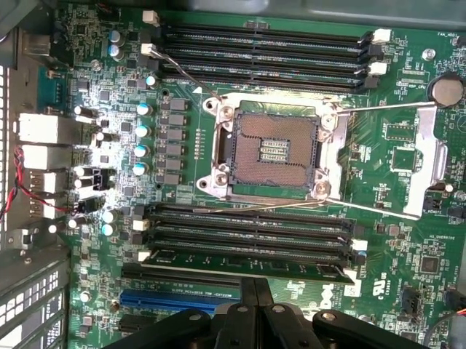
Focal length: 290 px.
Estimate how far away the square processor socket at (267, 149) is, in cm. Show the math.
True size ≈ 6.0 cm
Edge pixels: (232, 147), (317, 152)
Size in pixels = √((317 − 232)² + (152 − 147)²) = 85 px
Depth = focal length × true size ÷ size in pixels = 290 × 6.0 ÷ 85 = 20.5 cm
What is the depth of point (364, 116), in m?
0.201
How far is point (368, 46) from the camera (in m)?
0.183
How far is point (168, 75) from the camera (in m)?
0.199
